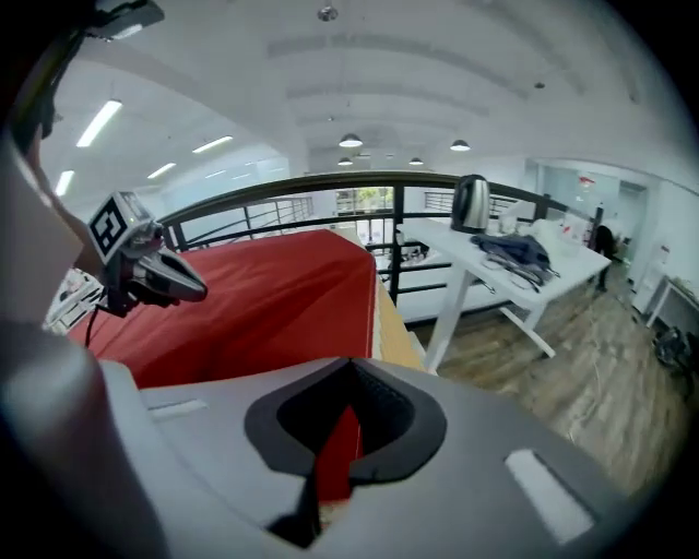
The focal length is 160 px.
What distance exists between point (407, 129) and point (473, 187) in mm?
5897

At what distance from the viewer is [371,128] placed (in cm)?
413.4

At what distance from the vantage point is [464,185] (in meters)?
0.499

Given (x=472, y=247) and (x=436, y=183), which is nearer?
(x=472, y=247)

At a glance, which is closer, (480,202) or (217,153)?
(480,202)

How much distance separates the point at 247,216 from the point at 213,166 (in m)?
4.434

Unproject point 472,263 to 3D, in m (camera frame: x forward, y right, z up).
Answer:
(0.320, 0.268, 0.030)

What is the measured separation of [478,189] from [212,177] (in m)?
6.753

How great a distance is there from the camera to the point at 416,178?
78.2cm

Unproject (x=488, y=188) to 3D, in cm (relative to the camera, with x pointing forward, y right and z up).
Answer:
(47.3, 51.6, 33.5)

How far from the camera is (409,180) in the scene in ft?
2.576

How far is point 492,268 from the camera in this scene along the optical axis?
285 millimetres

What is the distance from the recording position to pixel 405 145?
5.012 m

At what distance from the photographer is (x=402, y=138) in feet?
14.988

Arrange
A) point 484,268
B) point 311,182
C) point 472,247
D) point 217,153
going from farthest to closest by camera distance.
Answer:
point 217,153 → point 311,182 → point 472,247 → point 484,268

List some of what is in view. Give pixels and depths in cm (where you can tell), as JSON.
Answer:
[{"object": "kettle", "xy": [469, 204], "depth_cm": 50.6}, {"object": "red tablecloth", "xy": [335, 455]}]

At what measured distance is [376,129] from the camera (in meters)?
4.181

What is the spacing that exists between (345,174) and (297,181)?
0.243 meters
